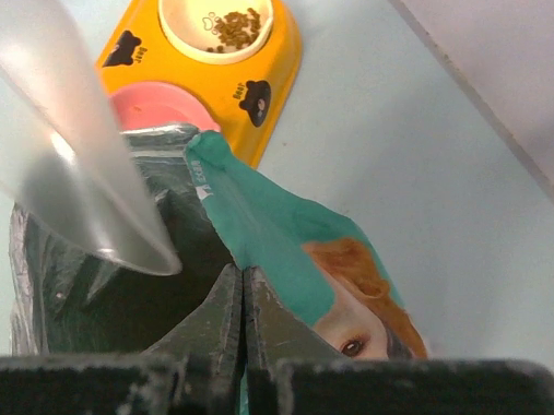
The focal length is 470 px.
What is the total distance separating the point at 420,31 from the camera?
646 millimetres

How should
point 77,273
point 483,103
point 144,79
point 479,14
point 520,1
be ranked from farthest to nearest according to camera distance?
point 483,103
point 479,14
point 520,1
point 144,79
point 77,273

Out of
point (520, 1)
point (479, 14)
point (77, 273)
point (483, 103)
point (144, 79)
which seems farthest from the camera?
point (483, 103)

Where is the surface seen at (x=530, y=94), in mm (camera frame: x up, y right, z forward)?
(135, 301, 584)

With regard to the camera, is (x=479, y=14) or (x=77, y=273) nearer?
(x=77, y=273)

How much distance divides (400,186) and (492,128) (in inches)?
6.29

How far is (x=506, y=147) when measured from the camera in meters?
0.617

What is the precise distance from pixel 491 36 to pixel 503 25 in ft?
0.066

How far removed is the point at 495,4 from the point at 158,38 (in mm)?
388

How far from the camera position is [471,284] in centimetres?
54.9

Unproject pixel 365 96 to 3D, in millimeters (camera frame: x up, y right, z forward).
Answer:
(137, 108, 594)

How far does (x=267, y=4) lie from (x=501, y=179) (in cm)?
35.3

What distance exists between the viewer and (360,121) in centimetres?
58.2

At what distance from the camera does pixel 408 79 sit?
616 millimetres

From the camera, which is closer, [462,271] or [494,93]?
[462,271]

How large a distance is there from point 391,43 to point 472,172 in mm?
196

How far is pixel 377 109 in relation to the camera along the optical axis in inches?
23.31

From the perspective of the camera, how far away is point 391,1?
650mm

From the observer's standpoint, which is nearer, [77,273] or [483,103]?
[77,273]

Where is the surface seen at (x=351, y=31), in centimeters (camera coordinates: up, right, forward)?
(22.8, 9.4, 62.0)

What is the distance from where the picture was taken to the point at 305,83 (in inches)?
22.87

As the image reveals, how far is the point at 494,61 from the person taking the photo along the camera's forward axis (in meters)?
0.600

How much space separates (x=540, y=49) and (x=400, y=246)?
0.886ft
